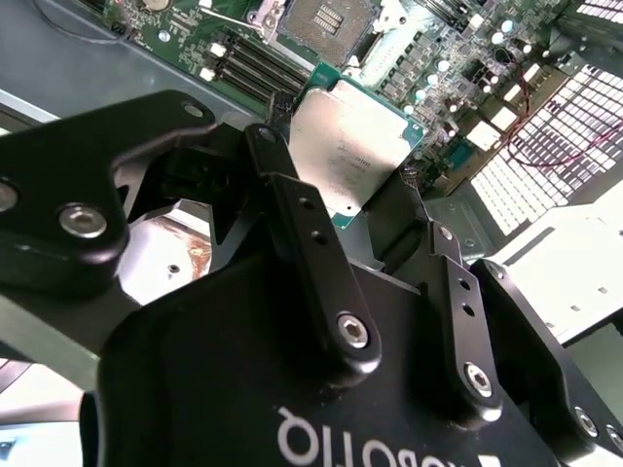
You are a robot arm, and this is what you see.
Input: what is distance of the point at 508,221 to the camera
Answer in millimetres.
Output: 262
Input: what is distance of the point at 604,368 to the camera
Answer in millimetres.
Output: 1607
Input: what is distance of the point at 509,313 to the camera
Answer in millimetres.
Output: 112
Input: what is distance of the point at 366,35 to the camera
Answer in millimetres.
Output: 288
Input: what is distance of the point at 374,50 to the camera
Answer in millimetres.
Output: 290
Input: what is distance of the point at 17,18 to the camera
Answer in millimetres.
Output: 275
